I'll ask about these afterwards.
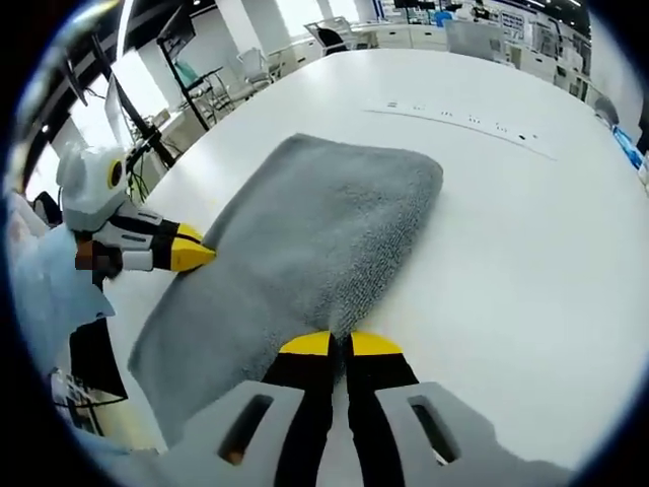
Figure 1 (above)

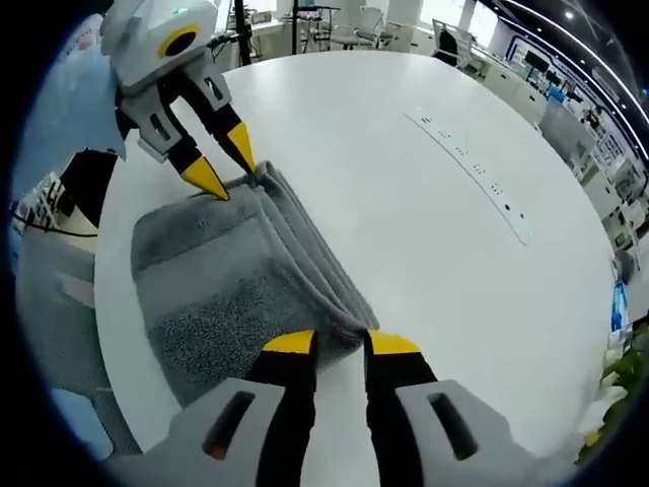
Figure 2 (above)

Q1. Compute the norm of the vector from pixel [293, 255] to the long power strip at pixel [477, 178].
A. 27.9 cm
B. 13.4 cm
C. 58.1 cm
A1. A. 27.9 cm

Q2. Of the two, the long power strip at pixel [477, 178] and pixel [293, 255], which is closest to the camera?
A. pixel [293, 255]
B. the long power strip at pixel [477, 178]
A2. A. pixel [293, 255]

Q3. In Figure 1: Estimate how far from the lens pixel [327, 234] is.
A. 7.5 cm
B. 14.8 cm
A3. B. 14.8 cm

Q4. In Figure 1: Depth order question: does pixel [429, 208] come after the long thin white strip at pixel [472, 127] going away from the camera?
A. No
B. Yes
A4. A. No

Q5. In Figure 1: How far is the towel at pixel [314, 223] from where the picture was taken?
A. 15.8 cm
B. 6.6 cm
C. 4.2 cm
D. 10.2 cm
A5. A. 15.8 cm

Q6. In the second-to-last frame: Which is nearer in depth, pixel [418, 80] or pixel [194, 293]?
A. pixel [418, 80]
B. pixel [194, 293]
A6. B. pixel [194, 293]

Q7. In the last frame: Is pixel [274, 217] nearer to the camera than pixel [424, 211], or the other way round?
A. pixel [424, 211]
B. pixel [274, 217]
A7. B. pixel [274, 217]

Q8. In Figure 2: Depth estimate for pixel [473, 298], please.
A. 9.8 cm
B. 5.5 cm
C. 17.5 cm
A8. C. 17.5 cm

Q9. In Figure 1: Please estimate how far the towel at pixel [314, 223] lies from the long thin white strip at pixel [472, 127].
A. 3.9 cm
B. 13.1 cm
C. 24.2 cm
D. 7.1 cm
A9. C. 24.2 cm

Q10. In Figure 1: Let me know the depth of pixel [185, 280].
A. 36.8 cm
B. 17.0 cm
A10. B. 17.0 cm

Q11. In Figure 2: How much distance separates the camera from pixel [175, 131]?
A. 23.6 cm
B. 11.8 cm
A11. B. 11.8 cm

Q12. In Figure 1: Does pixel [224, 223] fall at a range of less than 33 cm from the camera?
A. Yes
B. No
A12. A. Yes

